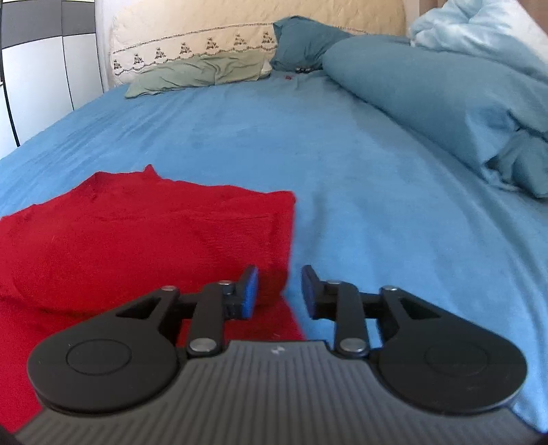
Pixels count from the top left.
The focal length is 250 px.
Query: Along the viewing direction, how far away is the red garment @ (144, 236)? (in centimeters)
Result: Estimated at 16.1 centimeters.
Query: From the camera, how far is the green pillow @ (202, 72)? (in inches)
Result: Its depth is about 34.2 inches.
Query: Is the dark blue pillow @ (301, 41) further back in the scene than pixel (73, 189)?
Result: yes
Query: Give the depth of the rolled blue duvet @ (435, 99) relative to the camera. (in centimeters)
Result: Maybe 29.7 centimeters.
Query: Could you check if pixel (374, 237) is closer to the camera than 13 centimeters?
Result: no
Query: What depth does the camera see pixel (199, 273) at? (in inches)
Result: About 5.6 inches from the camera.
